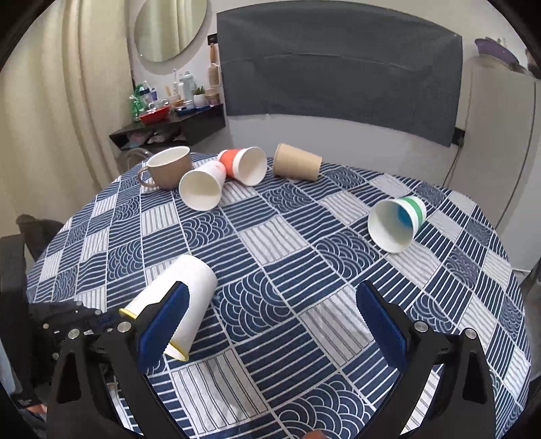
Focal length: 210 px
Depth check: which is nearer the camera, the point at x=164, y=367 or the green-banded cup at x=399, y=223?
The point at x=164, y=367.
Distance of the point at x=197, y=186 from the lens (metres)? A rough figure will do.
Around 0.33 m.
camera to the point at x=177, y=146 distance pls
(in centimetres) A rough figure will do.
Around 86 cm.
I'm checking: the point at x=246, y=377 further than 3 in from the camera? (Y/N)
Y.
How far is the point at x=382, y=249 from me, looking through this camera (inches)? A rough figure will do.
Around 10 in.
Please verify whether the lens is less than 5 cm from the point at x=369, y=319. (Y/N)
N.
